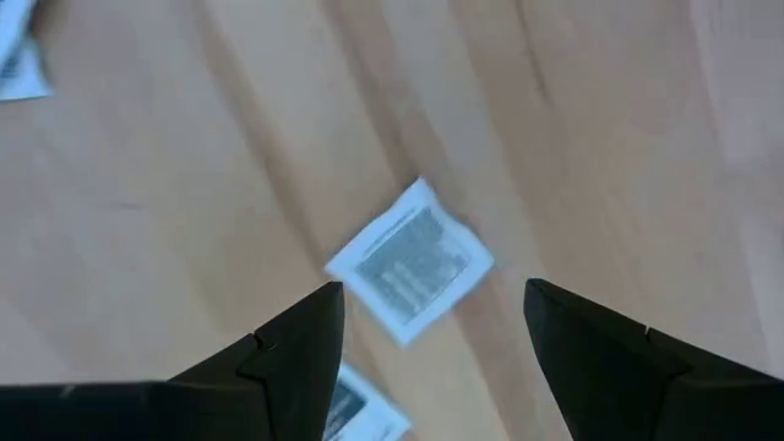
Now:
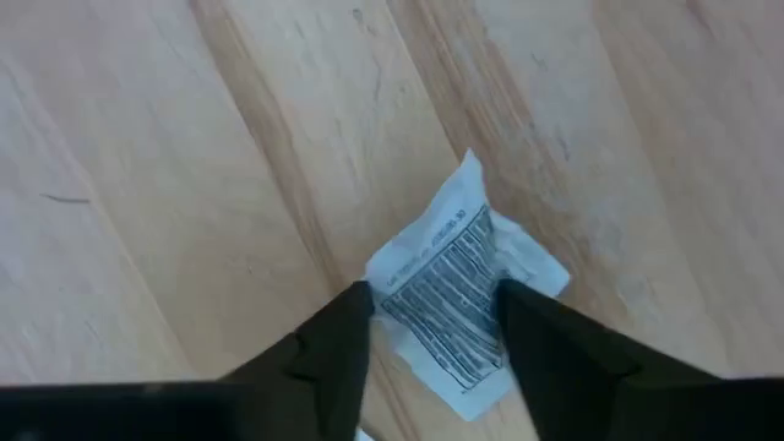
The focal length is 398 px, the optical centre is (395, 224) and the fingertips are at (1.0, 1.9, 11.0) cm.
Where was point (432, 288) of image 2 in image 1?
[384, 259]
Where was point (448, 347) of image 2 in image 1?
[394, 294]
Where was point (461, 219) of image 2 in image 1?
[412, 213]
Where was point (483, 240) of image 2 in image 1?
[426, 222]
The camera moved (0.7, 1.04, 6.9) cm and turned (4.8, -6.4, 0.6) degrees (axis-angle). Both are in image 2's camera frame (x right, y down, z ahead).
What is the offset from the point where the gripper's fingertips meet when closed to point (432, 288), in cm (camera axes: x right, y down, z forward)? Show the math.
Match in image 1: (384, 259)
Lens distortion: small
Without the rotation = (384, 259) rotated by (-4.8, 6.4, -0.6) degrees = (429, 293)
Shift in y = 293 - 288 = 5 px, too small to triangulate
Estimated depth ≈ 9.4 cm
Right of the camera = (x - centre x) · depth / focal length = (432 - 395) · 9.4 / 398 = 0.9 cm
Down from the camera = (y - centre y) · depth / focal length = (288 - 224) · 9.4 / 398 = 1.5 cm
From the fingertips = (right, down, depth) - fingertips = (0.9, 1.5, 9.4) - (1.0, 1.9, 11.0) = (-0.1, -0.4, -1.6) cm
Between the fingers? yes
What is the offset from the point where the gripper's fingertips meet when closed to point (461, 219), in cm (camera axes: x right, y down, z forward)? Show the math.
Match in image 1: (412, 213)
Lens distortion: small
Without the rotation = (412, 213) rotated by (-4.8, 6.4, -0.6) degrees = (457, 246)
Shift in y = 246 - 219 = 27 px
Pixels from centre = 246 - 224 = 22 px
Depth = (focal length · move down - pixels from centre · move ahead) / shift = (398 · 1.04 - 22 · 6.9) / 27 = (413.92 - 151.8) / 27 = 262.12 / 27 = 9.7 cm
Right of the camera = (x - centre x) · depth / focal length = (461 - 395) · 9.7 / 398 = 1.6 cm
Down from the camera = (y - centre y) · depth / focal length = (219 - 224) · 9.7 / 398 = -0.1 cm
From the fingertips = (right, down, depth) - fingertips = (1.6, -0.1, 9.7) - (1.0, 1.9, 11.0) = (0.6, -2.0, -1.3) cm
Between the fingers? no
